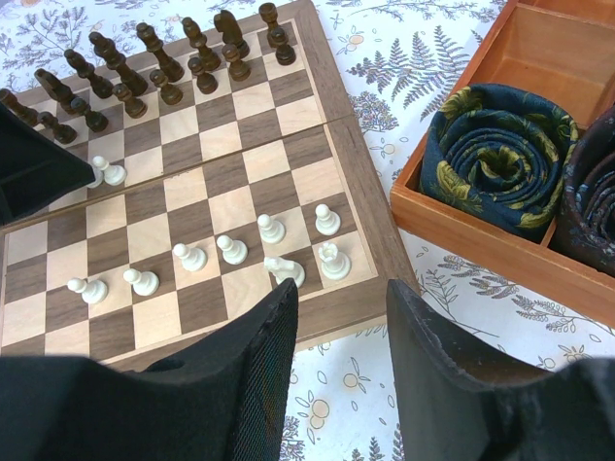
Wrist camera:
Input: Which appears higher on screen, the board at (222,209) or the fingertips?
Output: the board at (222,209)
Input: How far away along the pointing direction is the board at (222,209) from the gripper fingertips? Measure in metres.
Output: approximately 0.118 m
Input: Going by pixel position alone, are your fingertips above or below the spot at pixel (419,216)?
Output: below
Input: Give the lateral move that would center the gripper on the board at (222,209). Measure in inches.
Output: left: 3.3 in
